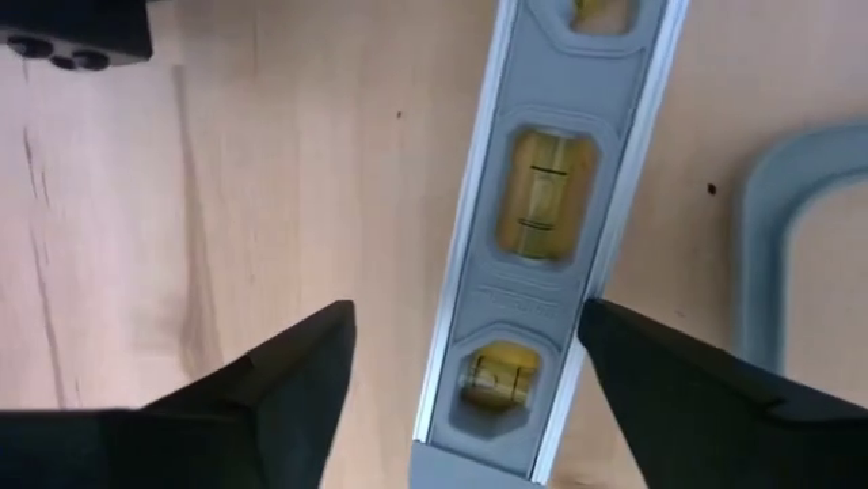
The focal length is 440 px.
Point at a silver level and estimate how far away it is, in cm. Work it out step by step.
Location: (574, 83)
Endpoints: (455, 225), (614, 257)
Size in pixels = √((614 - 455)² + (257 - 225)²) = 162 px
Physical size ≈ 3.7 cm
Distance from the camera = focal length × physical size / size in pixels = 440 × 3.7 / 162 = 10.0 cm
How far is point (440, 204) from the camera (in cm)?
12.2
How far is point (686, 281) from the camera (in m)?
0.108
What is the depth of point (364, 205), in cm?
12.8
